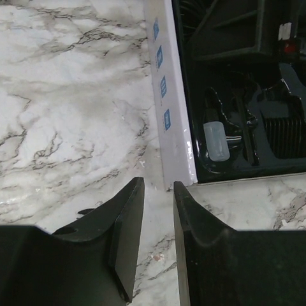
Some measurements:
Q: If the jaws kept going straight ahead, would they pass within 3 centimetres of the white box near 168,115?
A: Yes.
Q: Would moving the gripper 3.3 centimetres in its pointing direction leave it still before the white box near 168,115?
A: Yes.
